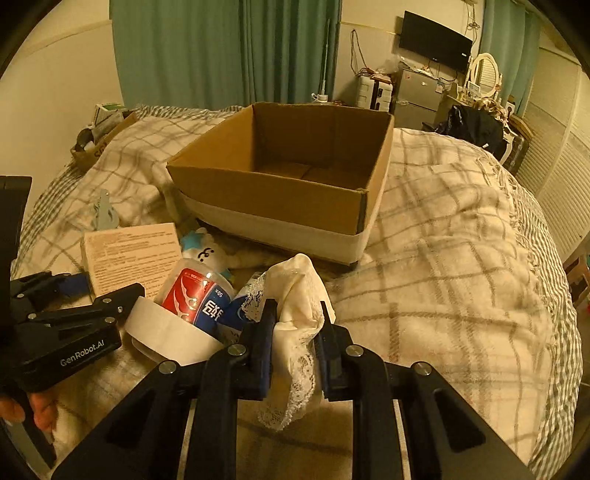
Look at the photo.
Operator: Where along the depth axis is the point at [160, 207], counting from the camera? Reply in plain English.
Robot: Seen from the camera, the point at [160, 207] lies at a depth of 23.8 cm.
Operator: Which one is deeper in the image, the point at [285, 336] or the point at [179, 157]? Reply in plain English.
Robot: Of the point at [179, 157] and the point at [285, 336], the more distant from the viewpoint is the point at [179, 157].
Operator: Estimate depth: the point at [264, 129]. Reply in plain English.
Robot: From the viewpoint of this photo, the point at [264, 129] is 29.0 cm away.
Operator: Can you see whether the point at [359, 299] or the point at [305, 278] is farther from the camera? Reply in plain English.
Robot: Comparing how far the point at [359, 299] and the point at [305, 278] are from the camera, the farther is the point at [359, 299].
